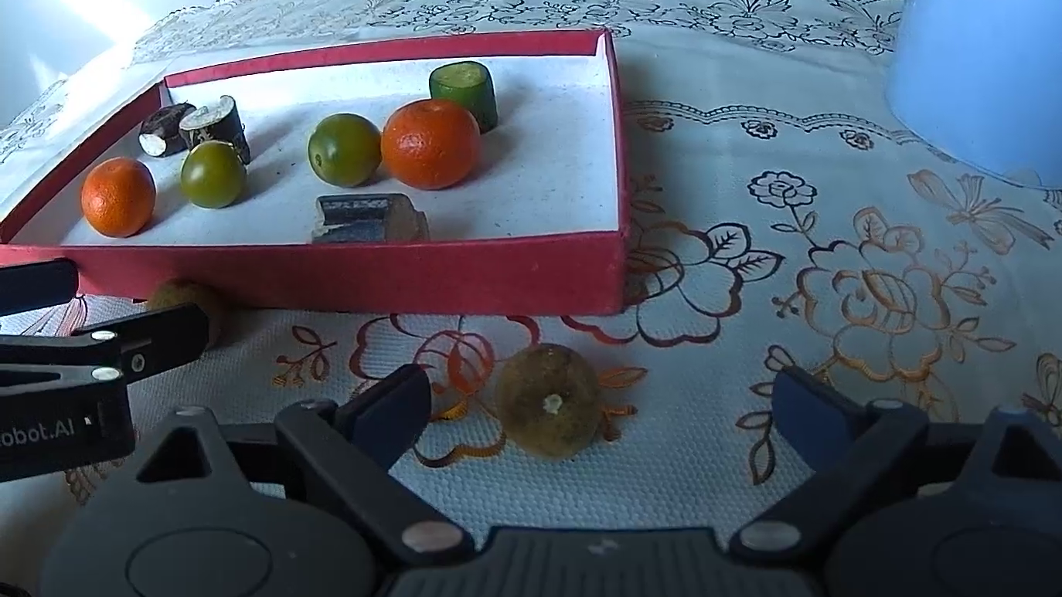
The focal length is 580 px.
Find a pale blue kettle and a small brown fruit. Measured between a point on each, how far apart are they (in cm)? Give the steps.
Pale blue kettle: pixel (1011, 57), depth: about 23.1 cm
Small brown fruit: pixel (551, 412), depth: about 13.3 cm
Offset across the image: about 26.0 cm
Depth offset = 23.1 - 13.3 = 9.8 cm
Distance = sqrt(offset across the image^2 + depth offset^2) = sqrt(26.0^2 + 9.8^2) = 27.8 cm
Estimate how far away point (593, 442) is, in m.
0.149
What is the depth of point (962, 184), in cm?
24.3
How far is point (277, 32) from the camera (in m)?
0.468
